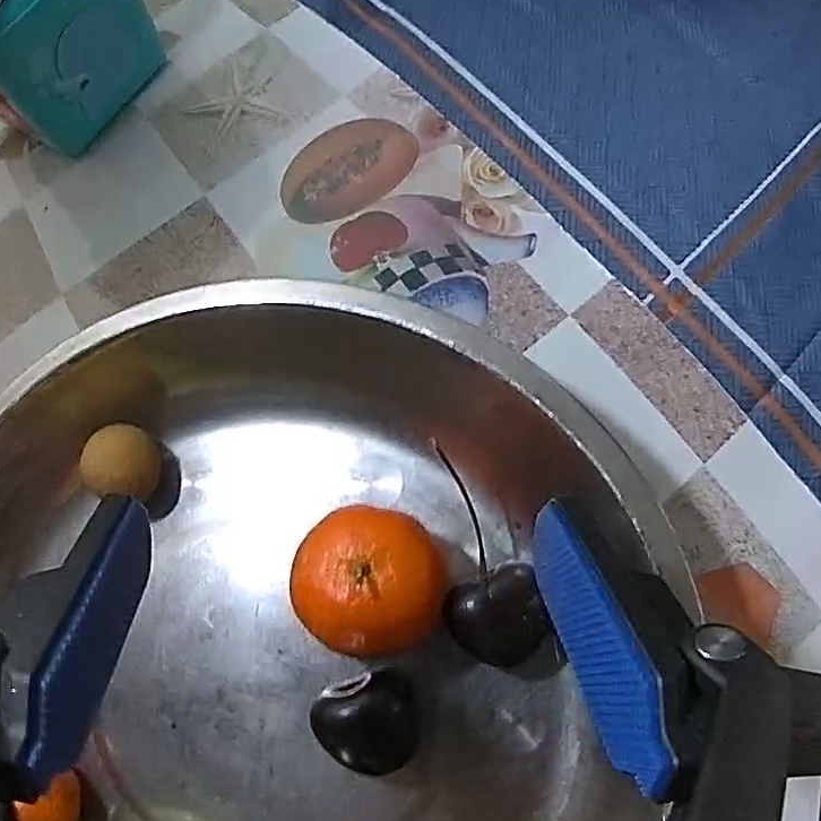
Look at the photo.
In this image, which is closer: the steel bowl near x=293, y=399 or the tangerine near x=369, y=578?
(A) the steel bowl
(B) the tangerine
(B) the tangerine
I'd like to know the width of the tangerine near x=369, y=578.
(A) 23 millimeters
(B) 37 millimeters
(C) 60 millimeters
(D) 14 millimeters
(B) 37 millimeters
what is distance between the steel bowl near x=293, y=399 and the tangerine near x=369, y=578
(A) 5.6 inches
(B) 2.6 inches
(B) 2.6 inches
